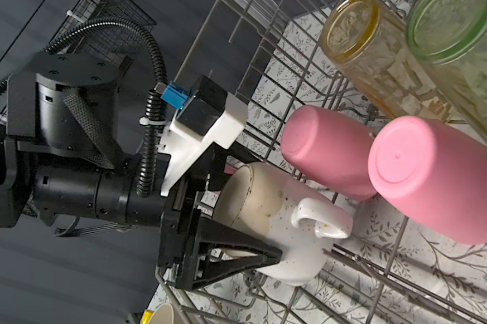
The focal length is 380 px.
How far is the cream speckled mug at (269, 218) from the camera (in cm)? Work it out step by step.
Actual size ≈ 11.3 cm
Opposite edges: (223, 187), (326, 257)
Size in pixels = √((326 - 223)² + (257 - 187)²) = 125 px
Distance from the camera = focal length × actual size / size in pixels = 380 × 11.3 / 125 = 34.4 cm
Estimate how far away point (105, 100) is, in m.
0.29
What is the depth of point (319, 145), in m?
0.36
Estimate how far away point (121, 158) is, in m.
0.32
